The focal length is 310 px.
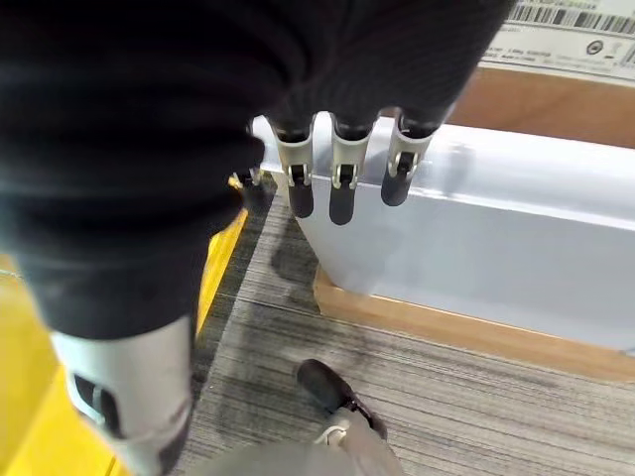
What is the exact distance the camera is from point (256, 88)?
60mm

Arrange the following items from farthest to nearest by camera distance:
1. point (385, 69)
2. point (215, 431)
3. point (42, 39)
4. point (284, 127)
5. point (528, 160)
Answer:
point (215, 431) > point (528, 160) > point (284, 127) > point (385, 69) > point (42, 39)

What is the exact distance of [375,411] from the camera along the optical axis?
1.784 ft

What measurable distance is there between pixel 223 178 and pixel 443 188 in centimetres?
17.0

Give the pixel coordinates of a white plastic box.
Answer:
[477, 238]

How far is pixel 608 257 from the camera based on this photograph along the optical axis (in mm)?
223

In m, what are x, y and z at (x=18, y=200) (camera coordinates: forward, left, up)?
(0.049, 0.045, 0.009)

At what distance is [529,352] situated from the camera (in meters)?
0.502

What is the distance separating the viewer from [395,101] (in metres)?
0.088

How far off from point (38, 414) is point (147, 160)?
0.514 metres

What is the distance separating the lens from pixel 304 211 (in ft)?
0.612

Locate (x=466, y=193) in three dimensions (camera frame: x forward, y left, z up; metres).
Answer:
(0.193, -0.102, 0.038)

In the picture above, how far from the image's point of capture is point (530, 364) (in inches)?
21.67

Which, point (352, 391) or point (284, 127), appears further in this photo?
point (352, 391)

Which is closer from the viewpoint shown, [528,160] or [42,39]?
[42,39]

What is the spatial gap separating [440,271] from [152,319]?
0.297m

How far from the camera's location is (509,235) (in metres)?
0.225

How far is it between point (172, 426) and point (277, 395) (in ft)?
1.751
